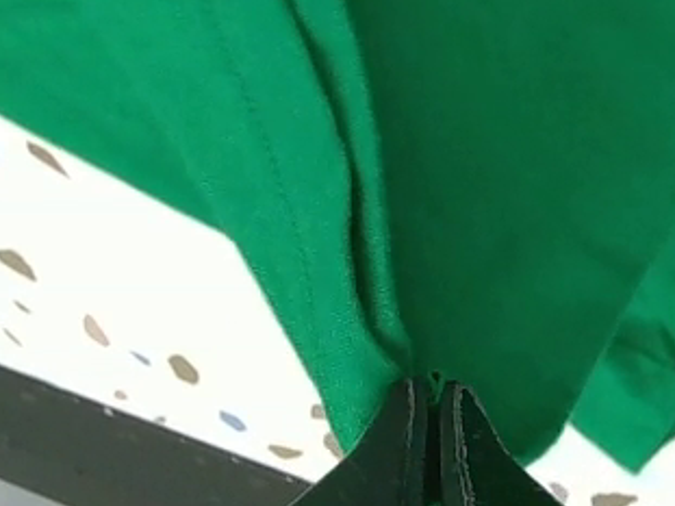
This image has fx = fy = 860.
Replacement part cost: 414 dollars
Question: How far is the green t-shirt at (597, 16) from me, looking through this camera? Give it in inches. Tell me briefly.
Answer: 7.2 inches, roughly.

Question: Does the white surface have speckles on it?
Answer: Yes, it does

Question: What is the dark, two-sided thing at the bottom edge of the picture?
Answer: Gripper fingers

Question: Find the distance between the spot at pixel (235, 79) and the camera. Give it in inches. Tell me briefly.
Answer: Roughly 7.6 inches from the viewpoint.

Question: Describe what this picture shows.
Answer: A dark gripper reaches in from the bottom edge to a piece of green fabric lying on a white surface with brown and bluish speckles.

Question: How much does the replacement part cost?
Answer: 414 dollars

